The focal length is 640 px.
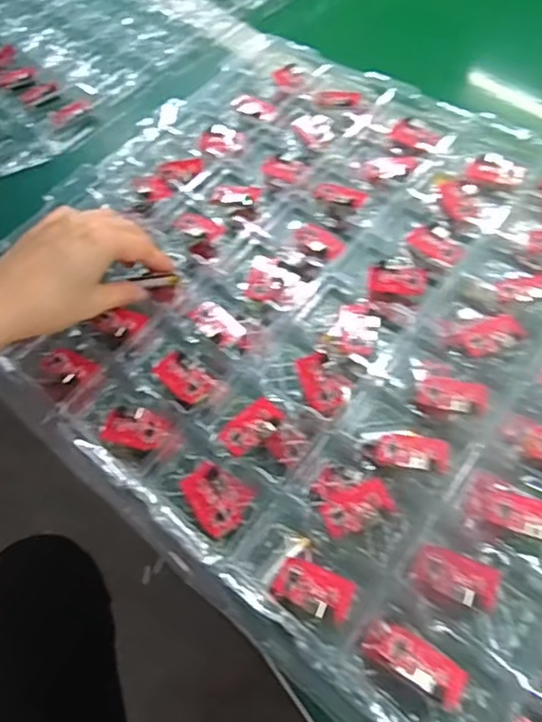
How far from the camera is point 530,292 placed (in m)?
0.408

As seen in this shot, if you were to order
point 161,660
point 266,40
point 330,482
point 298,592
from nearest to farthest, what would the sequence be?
point 298,592 → point 330,482 → point 266,40 → point 161,660

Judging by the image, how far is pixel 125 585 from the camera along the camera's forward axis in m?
1.089

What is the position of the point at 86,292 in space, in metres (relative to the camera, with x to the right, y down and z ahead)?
(-0.107, -0.040, 0.364)

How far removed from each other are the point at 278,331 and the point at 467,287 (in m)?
0.123

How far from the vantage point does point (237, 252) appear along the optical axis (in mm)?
442

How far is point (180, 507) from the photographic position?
1.196 feet

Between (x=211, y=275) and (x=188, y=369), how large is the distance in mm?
75

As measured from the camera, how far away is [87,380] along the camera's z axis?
39.6 cm

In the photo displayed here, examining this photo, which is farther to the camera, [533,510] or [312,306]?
[312,306]

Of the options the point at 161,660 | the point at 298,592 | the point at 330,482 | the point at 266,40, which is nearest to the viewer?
the point at 298,592

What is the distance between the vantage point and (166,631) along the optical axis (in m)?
1.098

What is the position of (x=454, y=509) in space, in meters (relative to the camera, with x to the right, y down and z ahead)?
(0.095, 0.075, 0.351)

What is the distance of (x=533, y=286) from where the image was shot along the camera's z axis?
41.0 centimetres

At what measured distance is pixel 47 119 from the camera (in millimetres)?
561

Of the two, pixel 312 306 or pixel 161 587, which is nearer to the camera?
pixel 312 306

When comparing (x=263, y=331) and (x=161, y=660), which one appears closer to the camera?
(x=263, y=331)

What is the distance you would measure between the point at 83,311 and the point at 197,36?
349mm

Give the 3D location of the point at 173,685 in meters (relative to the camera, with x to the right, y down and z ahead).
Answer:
(-0.157, 0.508, 1.081)

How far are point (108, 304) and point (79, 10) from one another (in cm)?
43.8

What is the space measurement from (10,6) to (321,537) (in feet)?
2.115

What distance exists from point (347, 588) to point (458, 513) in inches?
2.85

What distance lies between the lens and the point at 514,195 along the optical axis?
1.477 ft
